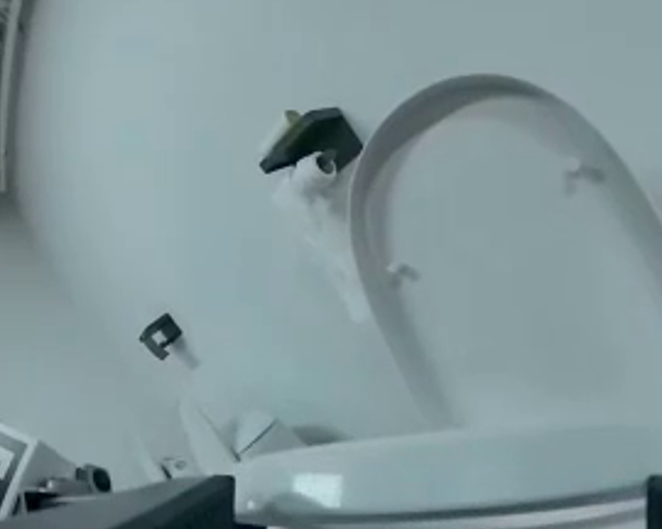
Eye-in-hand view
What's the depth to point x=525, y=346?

405 millimeters, roughly.

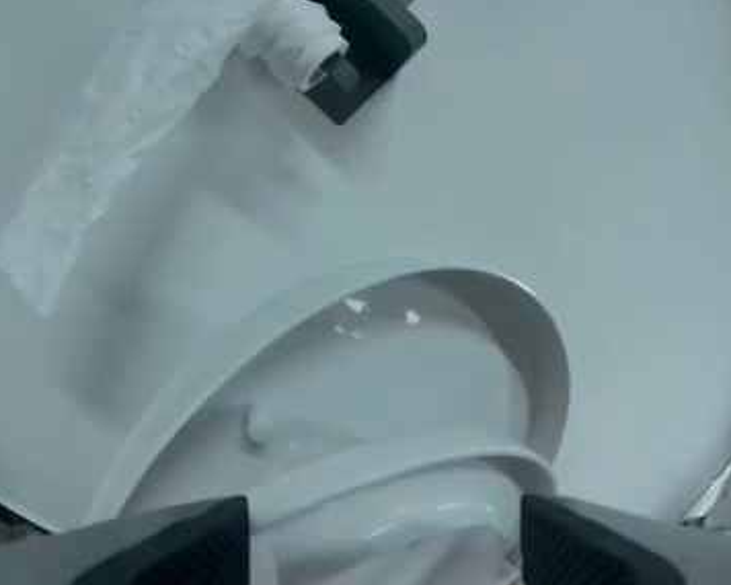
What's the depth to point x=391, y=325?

187 millimeters, roughly.

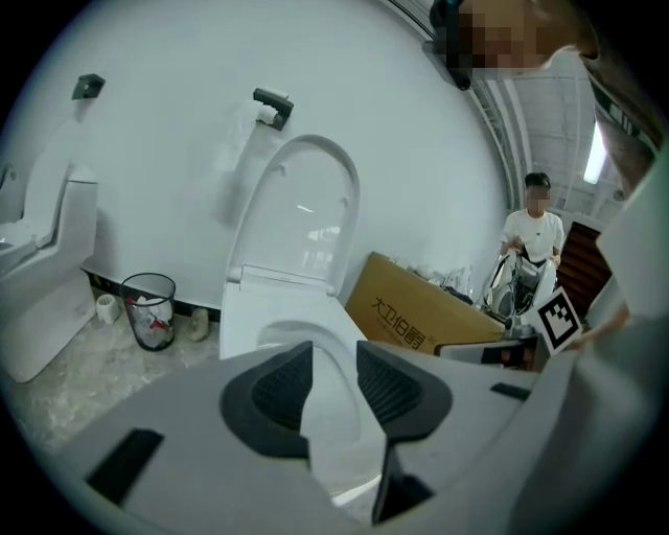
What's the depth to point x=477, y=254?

1765 millimeters, roughly.

